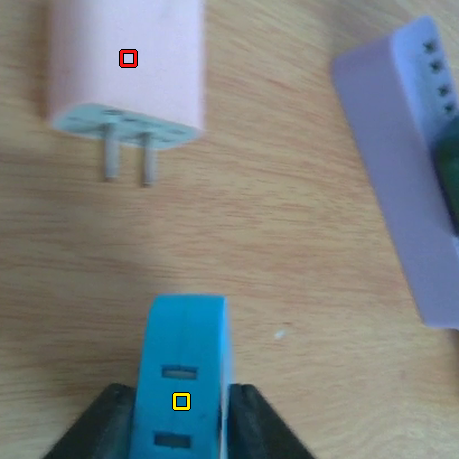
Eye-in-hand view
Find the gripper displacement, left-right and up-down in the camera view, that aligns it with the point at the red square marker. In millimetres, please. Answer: 15 left and 68 up
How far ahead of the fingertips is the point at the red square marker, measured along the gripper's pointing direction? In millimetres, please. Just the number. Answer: 53
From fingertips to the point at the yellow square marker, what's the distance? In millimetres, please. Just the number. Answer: 13
